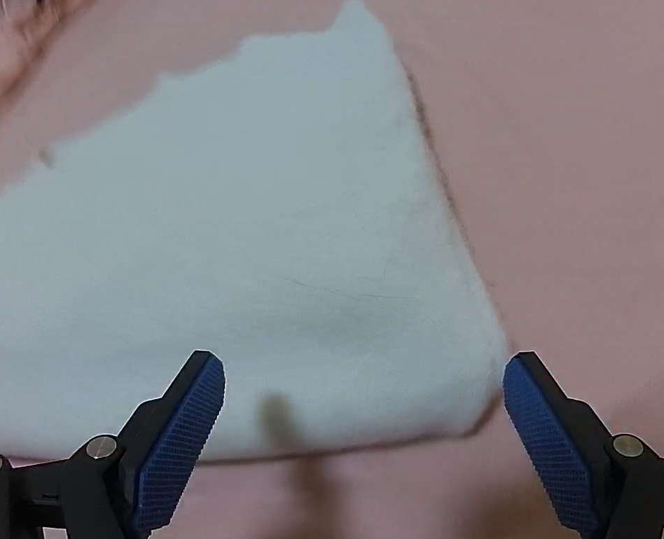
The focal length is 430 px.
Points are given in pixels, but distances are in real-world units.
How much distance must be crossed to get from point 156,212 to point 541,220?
0.637ft

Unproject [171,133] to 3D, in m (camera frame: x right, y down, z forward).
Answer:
(-0.107, -0.088, 0.260)

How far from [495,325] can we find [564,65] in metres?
0.180

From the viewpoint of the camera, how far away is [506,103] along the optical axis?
20.6 centimetres

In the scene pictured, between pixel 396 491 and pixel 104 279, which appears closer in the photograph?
pixel 396 491

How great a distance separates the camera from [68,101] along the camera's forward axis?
416 mm

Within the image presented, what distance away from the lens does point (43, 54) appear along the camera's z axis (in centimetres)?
64.0

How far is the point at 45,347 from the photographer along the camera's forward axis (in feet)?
0.651

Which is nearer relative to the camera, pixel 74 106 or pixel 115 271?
pixel 115 271

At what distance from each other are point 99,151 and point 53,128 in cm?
18.0

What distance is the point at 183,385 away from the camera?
0.099m

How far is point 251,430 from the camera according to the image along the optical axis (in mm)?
146

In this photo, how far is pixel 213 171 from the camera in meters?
0.223

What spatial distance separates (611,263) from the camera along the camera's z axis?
14.4 centimetres

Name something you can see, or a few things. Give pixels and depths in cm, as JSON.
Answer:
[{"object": "white garment", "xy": [223, 266], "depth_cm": 18.6}]

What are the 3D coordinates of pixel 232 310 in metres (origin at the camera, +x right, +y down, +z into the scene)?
(-0.041, 0.017, 0.173)

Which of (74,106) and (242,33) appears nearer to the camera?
(242,33)

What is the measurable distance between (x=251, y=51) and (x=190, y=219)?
0.452 feet
